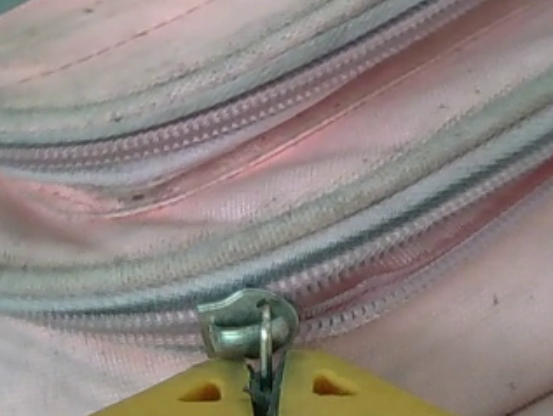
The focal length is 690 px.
What is the distance between the camera and point (538, 343), in cm? 10.5 cm
the depth at point (286, 81), in cm? 10.5 cm
distance camera point (430, 359)
(in cm) 10.5 cm
